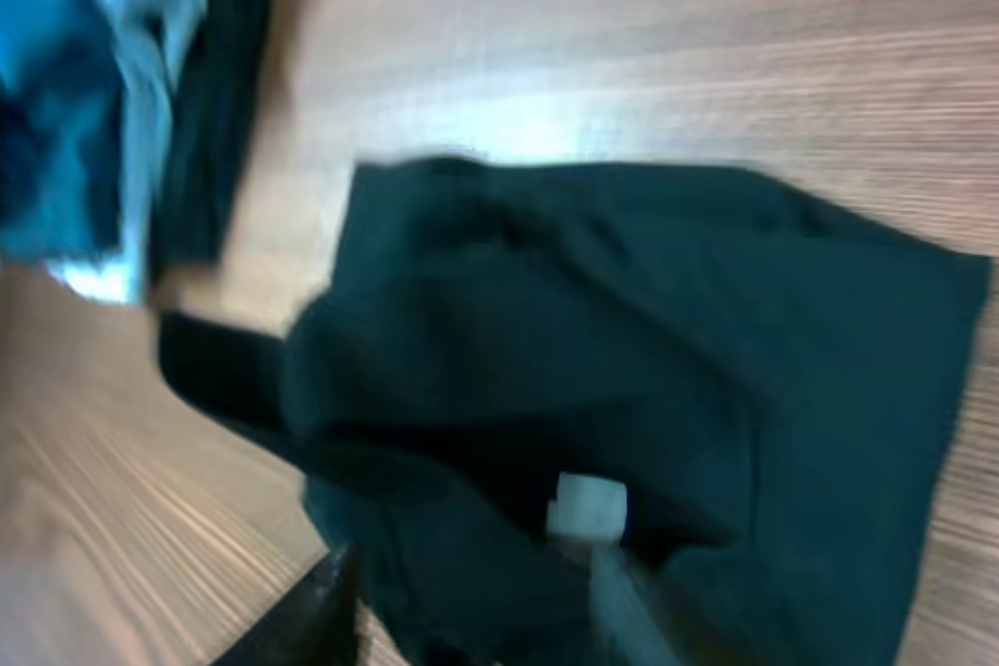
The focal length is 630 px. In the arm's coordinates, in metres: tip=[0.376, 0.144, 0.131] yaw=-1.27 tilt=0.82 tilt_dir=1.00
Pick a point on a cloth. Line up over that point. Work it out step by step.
Cloth: pixel (664, 331)
Spot straight below the gripper: (722, 508)
Error right in the image ≈ -0.015 m
Error up in the image ≈ 0.057 m
Image right, in the arm's axes = (cos(yaw), sin(yaw)) = (cos(-1.27), sin(-1.27)) = (0.296, -0.955)
Image up, in the arm's axes = (-sin(yaw), cos(yaw)) = (0.955, 0.296)
Move = error right × image right + error up × image up = -0.015 × (0.296, -0.955) + 0.057 × (0.955, 0.296) = (0.050, 0.031) m
Target = tip + move = (0.376, 0.144) + (0.050, 0.031) = (0.426, 0.175) m
Distance to move = √(0.050² + 0.031²) = 0.059 m
Lined up already (within 0.02 m)? 0.059 ≥ 0.02, so no
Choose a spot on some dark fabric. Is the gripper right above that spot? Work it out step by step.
Dark fabric: pixel (218, 85)
Spot straight below the gripper: (722, 508)
Error right in the image ≈ -0.315 m
Error up in the image ≈ 0.255 m
Image right, in the arm's axes = (cos(yaw), sin(yaw)) = (cos(-1.27), sin(-1.27)) = (0.296, -0.955)
Image up, in the arm's axes = (-sin(yaw), cos(yaw)) = (0.955, 0.296)
Move = error right × image right + error up × image up = -0.315 × (0.296, -0.955) + 0.255 × (0.955, 0.296) = (0.150, 0.376) m
Target = tip + move = (0.376, 0.144) + (0.150, 0.376) = (0.526, 0.520) m
Distance to move = √(0.150² + 0.376²) = 0.405 m
Lined up (within 0.02 m)? 0.405 ≥ 0.02, so no
